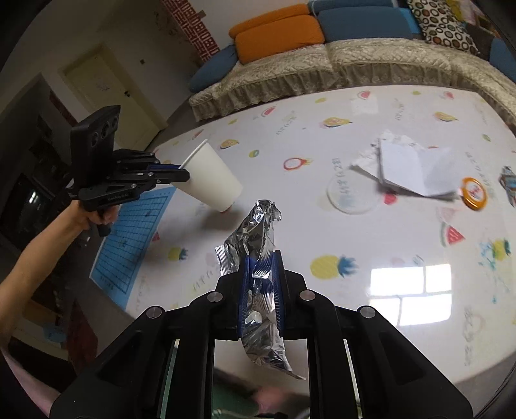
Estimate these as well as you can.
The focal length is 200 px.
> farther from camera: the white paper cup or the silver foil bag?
the white paper cup
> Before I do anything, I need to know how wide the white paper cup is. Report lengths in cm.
6 cm
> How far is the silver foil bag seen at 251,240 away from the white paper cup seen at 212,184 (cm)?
14 cm
